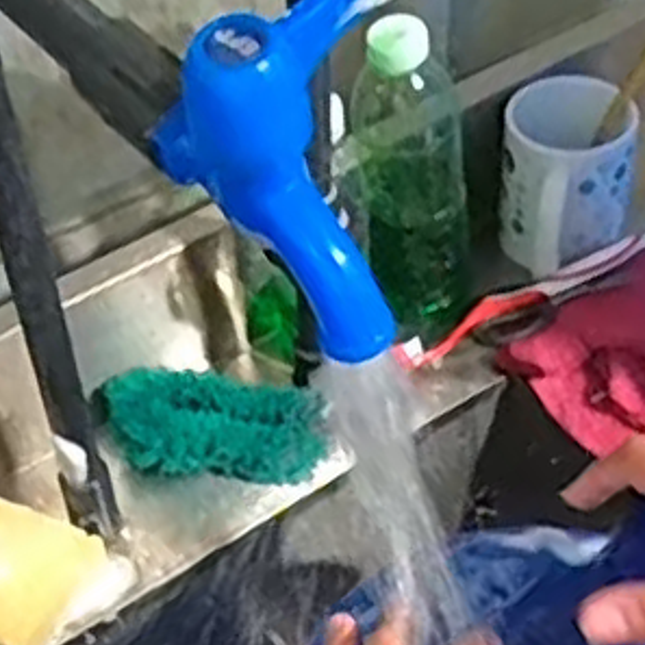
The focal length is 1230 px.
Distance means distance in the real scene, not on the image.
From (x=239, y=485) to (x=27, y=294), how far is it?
208 millimetres

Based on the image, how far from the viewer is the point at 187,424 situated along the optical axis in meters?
0.694

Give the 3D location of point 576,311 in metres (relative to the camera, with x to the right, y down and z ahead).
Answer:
(0.154, -0.006, 0.752)

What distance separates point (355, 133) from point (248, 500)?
0.212 m

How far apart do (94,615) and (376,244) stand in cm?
26.7

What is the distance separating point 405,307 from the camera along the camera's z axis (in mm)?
768

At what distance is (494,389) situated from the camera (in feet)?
2.466

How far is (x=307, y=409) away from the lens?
2.343ft

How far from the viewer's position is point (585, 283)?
2.490 ft

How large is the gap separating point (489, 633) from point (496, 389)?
27.1 cm

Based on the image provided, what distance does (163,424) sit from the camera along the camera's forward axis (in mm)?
688

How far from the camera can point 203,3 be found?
0.783 m

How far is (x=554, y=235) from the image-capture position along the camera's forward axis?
0.771 metres

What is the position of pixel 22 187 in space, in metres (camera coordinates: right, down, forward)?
(-0.120, -0.053, 0.504)

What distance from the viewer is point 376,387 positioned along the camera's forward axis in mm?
339

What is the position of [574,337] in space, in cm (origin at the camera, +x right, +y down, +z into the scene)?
(15.1, 1.0, 74.3)
